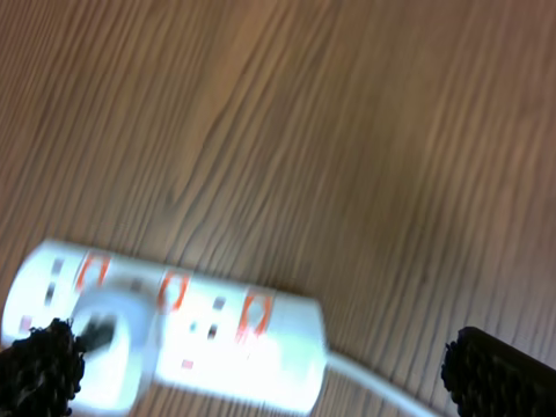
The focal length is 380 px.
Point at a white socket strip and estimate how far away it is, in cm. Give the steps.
Pixel: (221, 337)
Edges: (3, 310), (321, 383)
Apparent span = √((321 − 3)² + (383 − 310)²) = 326 px
Physical span ≈ 20.9 cm
Depth = focal length × physical span ÷ apparent span = 380 × 20.9 ÷ 326 = 24.4 cm
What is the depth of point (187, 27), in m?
0.286
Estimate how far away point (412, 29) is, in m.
0.277
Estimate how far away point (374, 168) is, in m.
0.266
